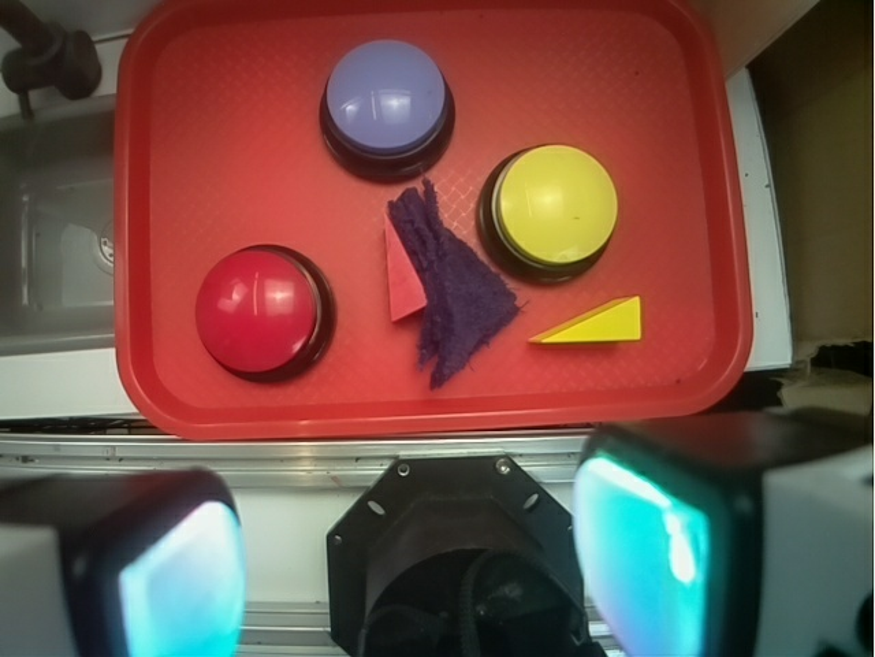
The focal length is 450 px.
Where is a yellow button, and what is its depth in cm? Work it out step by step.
Location: (555, 205)
Edge pixels: (513, 161), (600, 248)
Apparent size = √((600 − 513)² + (248 − 161)²) = 123 px
Real size ≈ 7.2 cm
Distance from the camera = focal length × real size / apparent size = 450 × 7.2 / 123 = 26.3 cm
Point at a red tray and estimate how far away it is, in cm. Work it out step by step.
Location: (205, 164)
Edge pixels: (115, 220), (741, 220)
Apparent size = 741 − 115 = 626 px
Real size ≈ 40.4 cm
Distance from the camera = focal length × real size / apparent size = 450 × 40.4 / 626 = 29.0 cm
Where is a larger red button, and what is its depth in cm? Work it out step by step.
Location: (260, 307)
Edge pixels: (196, 314), (330, 314)
Apparent size = 330 − 196 = 134 px
Real size ≈ 7.7 cm
Distance from the camera = focal length × real size / apparent size = 450 × 7.7 / 134 = 25.9 cm
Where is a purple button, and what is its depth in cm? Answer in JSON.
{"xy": [387, 99], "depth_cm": 25.9}
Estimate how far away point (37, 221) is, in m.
0.285
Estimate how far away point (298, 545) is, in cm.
27.7
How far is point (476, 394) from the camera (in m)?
0.287
